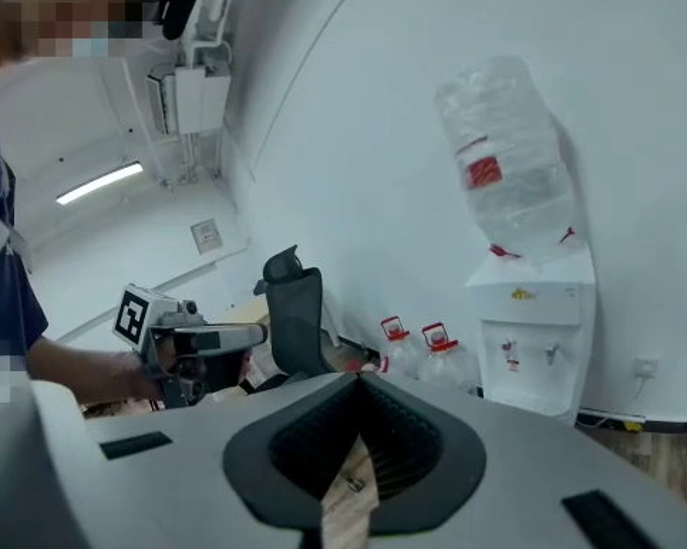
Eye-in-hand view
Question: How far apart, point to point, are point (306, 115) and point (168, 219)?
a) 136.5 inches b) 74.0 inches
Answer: a

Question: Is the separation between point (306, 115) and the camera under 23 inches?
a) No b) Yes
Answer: a

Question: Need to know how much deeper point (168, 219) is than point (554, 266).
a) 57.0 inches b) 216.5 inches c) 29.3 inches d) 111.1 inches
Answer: d

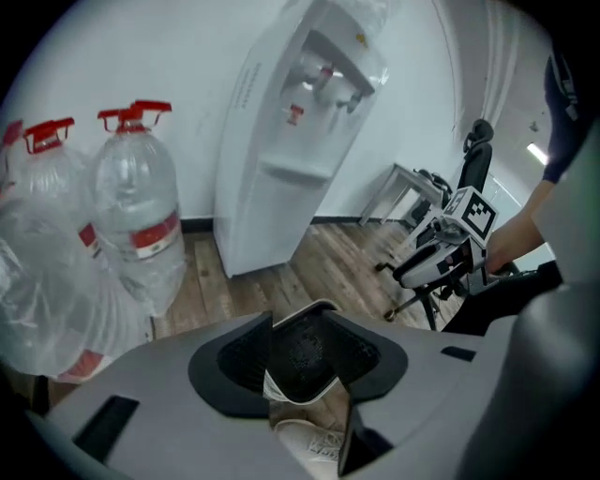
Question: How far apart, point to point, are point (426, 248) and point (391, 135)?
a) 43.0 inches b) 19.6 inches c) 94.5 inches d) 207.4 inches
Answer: a

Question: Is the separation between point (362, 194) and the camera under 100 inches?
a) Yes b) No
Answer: a

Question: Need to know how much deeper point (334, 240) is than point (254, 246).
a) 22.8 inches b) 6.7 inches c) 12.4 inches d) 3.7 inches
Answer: a

